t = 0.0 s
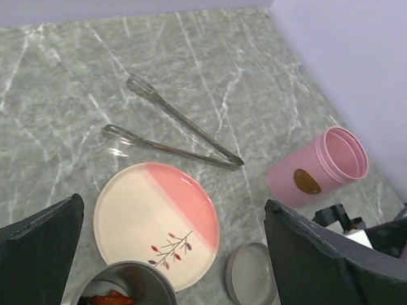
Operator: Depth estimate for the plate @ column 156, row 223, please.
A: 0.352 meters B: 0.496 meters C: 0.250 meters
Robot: B
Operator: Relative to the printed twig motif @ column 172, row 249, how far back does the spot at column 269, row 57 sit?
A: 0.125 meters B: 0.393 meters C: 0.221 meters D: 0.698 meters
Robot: B
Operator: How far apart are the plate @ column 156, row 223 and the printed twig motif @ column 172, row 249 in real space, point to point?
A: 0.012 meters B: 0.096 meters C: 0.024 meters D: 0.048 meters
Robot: D
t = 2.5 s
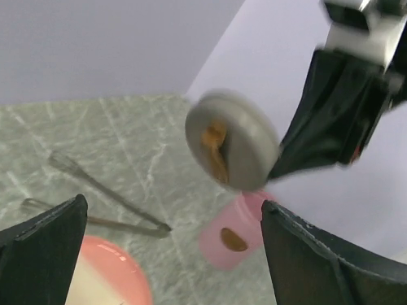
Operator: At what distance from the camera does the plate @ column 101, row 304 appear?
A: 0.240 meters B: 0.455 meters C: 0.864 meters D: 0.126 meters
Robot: B
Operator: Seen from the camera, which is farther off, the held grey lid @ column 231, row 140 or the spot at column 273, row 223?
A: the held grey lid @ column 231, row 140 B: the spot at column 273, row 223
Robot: A
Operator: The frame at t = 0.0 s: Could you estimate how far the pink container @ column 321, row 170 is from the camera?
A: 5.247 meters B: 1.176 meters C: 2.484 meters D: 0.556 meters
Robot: D
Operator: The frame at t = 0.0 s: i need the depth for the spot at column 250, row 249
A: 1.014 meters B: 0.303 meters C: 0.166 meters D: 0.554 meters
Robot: D
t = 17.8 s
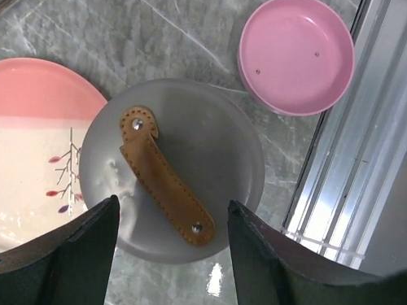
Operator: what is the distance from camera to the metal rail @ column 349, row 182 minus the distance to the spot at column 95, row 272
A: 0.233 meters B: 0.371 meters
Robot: A
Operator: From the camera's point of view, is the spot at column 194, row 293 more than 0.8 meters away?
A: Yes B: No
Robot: B
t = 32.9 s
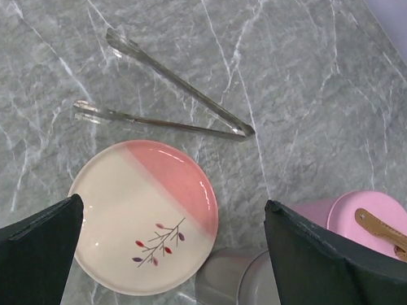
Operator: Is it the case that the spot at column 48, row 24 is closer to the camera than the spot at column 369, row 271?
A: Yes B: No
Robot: B
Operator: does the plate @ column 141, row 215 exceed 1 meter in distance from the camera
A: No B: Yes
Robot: A
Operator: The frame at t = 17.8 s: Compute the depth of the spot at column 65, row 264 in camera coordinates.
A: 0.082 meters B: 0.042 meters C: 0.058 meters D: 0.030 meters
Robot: A
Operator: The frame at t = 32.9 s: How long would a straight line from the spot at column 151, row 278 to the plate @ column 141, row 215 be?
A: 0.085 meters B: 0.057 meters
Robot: A
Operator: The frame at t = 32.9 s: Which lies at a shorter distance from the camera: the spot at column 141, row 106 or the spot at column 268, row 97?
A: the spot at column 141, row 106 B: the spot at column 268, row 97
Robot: A
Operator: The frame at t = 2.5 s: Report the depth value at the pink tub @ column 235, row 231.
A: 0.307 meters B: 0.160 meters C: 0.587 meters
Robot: C
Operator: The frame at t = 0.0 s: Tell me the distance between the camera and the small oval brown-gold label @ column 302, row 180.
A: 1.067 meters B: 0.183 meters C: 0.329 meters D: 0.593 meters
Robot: D
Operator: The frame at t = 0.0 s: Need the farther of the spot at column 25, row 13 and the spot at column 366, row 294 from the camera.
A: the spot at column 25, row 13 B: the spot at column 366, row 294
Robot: A
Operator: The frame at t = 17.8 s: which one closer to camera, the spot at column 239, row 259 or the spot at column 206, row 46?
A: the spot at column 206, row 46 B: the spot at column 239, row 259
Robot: B
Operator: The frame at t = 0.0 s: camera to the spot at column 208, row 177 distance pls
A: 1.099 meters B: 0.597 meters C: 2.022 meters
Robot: B
